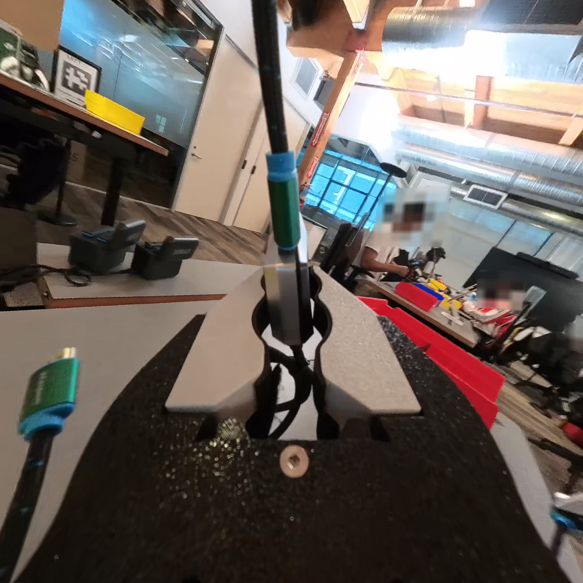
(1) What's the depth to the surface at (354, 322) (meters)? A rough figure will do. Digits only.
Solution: 0.1
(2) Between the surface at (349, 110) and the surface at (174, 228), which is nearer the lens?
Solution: surface at (174, 228)
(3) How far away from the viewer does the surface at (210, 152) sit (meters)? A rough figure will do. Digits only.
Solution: 3.8
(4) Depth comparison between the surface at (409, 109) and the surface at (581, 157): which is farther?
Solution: surface at (409, 109)
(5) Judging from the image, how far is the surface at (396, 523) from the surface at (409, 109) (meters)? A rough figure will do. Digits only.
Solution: 6.2
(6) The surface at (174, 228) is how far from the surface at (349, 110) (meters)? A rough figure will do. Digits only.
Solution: 3.9
